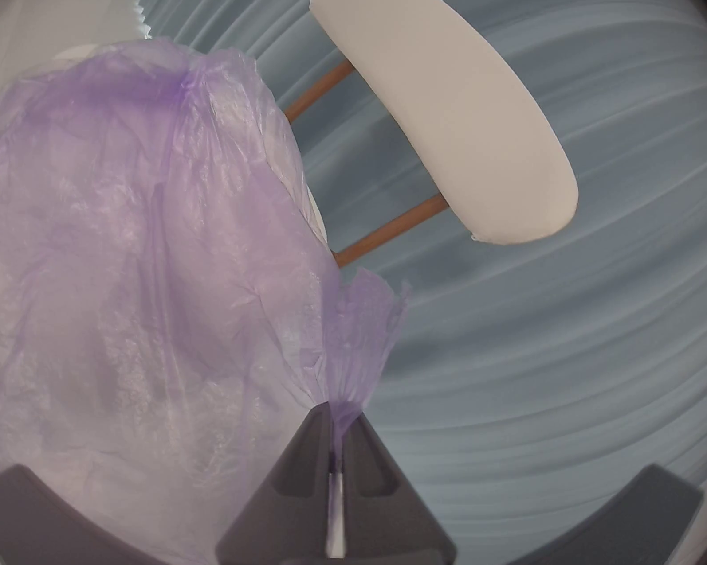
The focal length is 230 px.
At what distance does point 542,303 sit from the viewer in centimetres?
45.3

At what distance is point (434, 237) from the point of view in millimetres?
485

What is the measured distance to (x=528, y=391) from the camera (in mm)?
504

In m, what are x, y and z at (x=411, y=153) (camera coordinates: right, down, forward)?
(0.131, -0.282, 0.460)

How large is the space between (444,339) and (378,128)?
506 millimetres

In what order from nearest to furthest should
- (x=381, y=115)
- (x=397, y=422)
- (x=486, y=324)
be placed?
(x=381, y=115)
(x=486, y=324)
(x=397, y=422)

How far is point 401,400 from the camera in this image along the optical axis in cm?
68.2

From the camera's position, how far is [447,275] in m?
0.463

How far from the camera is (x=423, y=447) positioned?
69.4cm

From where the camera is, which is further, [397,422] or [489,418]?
[397,422]

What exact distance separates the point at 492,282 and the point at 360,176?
370 mm

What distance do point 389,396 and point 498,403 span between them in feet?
1.093

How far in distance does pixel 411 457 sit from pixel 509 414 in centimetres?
40.0

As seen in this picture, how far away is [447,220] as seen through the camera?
0.467m

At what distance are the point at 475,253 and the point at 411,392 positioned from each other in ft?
1.539

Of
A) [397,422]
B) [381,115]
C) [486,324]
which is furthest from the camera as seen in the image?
[397,422]

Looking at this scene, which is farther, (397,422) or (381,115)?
(397,422)

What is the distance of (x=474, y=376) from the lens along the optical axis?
1.933 feet

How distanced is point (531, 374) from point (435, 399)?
284 millimetres

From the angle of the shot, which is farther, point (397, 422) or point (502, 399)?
point (397, 422)

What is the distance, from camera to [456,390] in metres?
0.609

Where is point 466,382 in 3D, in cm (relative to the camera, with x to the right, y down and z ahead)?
(33.2, 28.6, 59.9)

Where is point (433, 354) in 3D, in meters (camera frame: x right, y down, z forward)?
(0.201, 0.177, 0.545)
